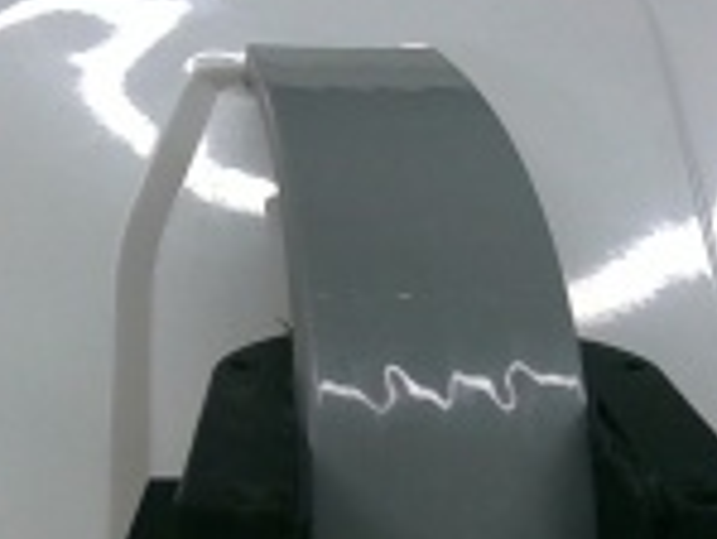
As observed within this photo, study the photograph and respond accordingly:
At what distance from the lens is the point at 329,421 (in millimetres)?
79

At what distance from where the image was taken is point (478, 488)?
0.079 metres

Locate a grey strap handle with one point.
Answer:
(421, 372)

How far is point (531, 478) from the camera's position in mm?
79

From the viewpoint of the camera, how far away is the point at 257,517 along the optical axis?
7.1 centimetres
